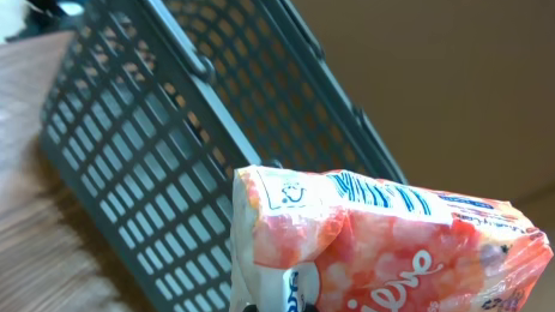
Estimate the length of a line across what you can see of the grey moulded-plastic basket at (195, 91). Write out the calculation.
True size ≈ 37.6 cm
Opposite edges: (83, 204), (314, 38)
Apparent size = √((314 − 83)² + (204 − 38)²) = 284 px
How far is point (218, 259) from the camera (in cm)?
37.4
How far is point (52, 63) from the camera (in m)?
0.54
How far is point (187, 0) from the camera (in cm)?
52.8
